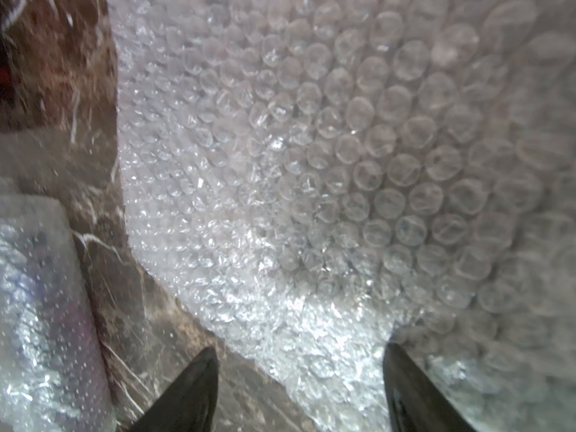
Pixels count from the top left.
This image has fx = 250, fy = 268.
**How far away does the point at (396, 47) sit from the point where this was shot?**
Roughly 7.0 centimeters.

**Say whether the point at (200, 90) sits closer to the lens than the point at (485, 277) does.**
No.

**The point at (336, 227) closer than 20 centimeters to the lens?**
Yes.

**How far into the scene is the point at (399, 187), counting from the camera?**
Roughly 7.9 centimeters.

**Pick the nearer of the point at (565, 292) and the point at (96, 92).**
The point at (565, 292).

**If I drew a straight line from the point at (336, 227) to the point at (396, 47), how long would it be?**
Roughly 5.6 centimeters.

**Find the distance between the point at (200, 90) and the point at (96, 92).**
Roughly 9.5 centimeters.

